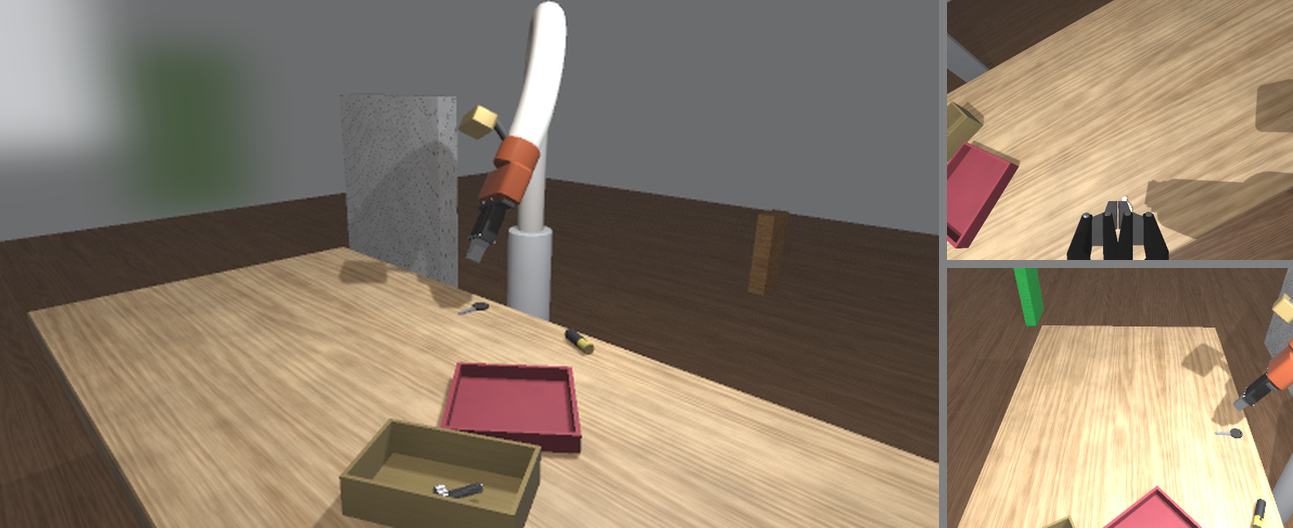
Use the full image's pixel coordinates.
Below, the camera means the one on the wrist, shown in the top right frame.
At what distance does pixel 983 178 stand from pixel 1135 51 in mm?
350

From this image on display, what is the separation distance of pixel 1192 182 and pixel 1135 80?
19.1cm

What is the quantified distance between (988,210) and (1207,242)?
2.536ft

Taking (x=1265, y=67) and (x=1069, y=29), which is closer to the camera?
(x=1265, y=67)

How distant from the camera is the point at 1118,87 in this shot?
33.3cm

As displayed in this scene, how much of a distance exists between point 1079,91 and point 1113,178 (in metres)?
0.184

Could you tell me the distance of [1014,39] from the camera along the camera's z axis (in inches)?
78.03

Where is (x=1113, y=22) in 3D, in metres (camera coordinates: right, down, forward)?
(-0.015, -0.244, 0.432)

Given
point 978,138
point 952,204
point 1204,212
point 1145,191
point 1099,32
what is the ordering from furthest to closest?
1. point 1099,32
2. point 978,138
3. point 952,204
4. point 1145,191
5. point 1204,212

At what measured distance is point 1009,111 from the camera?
38.4 centimetres

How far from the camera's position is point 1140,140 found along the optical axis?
10.71 inches

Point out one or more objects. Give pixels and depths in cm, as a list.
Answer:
- tray (972, 190): 31.0 cm

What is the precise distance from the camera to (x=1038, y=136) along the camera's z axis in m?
0.330

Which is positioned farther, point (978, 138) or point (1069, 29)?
point (1069, 29)

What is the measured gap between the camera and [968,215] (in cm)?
28.9

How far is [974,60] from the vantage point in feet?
4.637

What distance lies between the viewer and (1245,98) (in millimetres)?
259

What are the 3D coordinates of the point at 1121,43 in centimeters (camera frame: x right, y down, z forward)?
(0.3, -17.8, 38.9)
